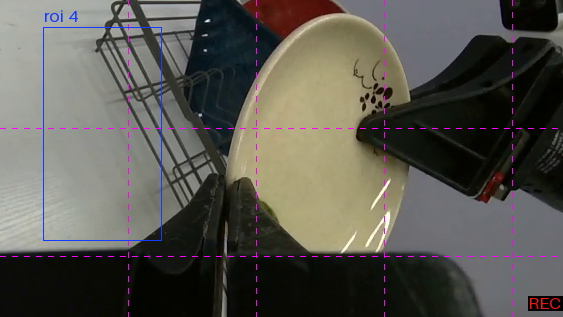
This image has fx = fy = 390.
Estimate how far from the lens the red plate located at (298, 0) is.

The camera is 19.1 inches from the red plate located at (298, 0).

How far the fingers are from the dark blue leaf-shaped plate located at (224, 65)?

13.1 inches away.

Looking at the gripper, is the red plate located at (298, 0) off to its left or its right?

For the red plate located at (298, 0), it's right.

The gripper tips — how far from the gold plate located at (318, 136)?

2.8 inches in a straight line.

